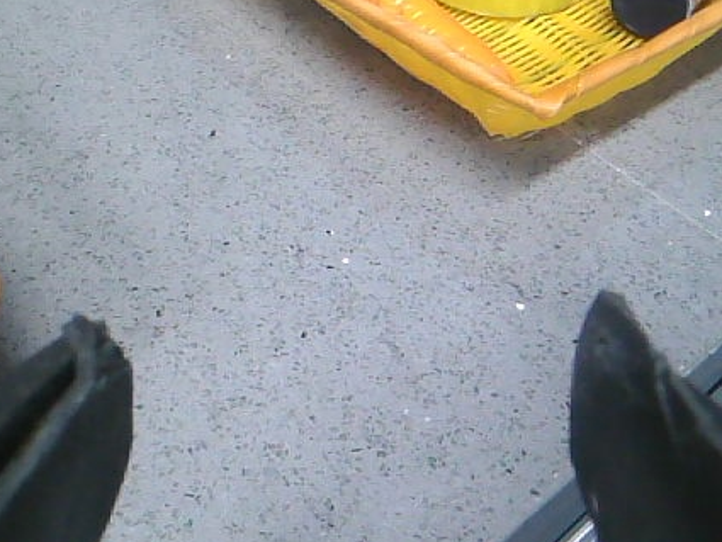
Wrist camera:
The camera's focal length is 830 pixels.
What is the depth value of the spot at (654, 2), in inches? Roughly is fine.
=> 19 inches, roughly.
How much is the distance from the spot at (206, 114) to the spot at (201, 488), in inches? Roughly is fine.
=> About 8 inches.
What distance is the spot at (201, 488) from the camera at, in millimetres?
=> I'd estimate 308 millimetres.
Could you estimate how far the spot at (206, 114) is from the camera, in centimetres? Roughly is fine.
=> Estimated at 44 centimetres.
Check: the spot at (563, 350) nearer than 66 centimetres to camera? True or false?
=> True
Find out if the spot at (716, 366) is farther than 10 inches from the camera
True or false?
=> True
